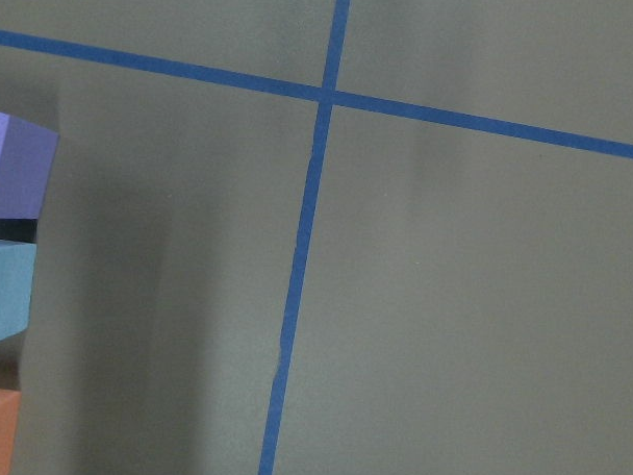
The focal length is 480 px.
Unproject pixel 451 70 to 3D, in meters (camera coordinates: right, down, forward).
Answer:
(0.099, -0.122, 0.351)

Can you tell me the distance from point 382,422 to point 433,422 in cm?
3.9

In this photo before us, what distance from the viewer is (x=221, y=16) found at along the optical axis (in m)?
0.338

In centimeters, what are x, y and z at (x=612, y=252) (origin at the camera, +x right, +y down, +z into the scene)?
(22.7, 1.2, 36.5)

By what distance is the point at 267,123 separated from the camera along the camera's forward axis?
343 millimetres

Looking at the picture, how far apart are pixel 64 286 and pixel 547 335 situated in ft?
1.165

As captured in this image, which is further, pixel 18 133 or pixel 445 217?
pixel 445 217

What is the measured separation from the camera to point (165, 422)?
0.347 m

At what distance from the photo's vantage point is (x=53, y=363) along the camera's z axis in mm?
340

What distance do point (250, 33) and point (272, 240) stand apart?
0.147m

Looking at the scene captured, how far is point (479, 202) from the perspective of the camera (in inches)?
14.02

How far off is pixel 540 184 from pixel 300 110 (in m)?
0.188

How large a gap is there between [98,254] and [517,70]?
13.05 inches

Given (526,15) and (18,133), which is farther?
(526,15)

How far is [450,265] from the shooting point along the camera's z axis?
0.356 m

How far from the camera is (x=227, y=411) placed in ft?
1.147

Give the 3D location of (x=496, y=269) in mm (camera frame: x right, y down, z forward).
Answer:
(135, 24, 359)

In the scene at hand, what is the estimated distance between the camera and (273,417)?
1.154ft

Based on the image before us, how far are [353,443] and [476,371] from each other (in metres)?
0.106

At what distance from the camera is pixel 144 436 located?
34.6cm
